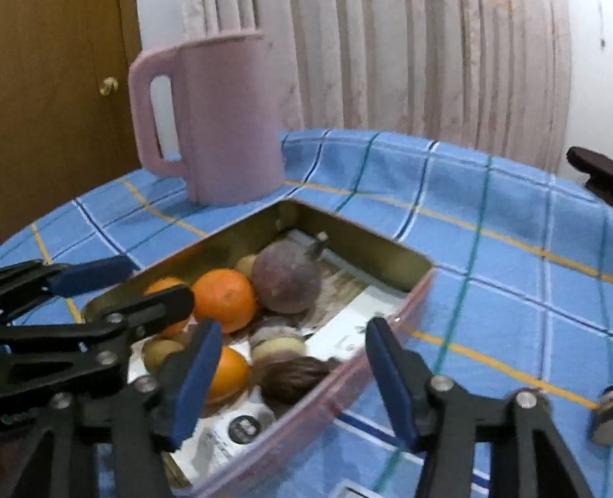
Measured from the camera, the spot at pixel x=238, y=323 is 195mm away.
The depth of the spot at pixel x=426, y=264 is 192mm.
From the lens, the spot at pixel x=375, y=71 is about 1036mm away.
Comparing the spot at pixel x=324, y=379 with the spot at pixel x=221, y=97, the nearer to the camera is the spot at pixel x=324, y=379.
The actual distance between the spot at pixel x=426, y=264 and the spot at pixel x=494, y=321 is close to 77mm.
